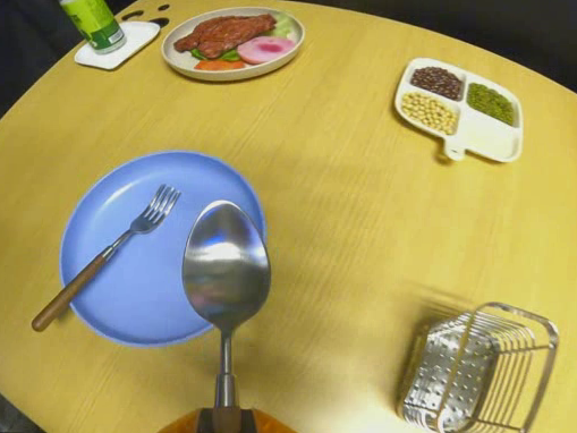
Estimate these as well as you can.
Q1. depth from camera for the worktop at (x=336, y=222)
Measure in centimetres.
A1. It's 34.2 cm away.

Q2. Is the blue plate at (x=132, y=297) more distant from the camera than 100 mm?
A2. Yes

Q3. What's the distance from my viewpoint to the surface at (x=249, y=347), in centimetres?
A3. Roughly 28.6 cm.

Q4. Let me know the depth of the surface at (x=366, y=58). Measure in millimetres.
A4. The camera is 473 mm from the surface at (x=366, y=58).

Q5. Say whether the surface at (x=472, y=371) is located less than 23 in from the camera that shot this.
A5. Yes

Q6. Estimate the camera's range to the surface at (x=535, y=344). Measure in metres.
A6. 0.270 m.

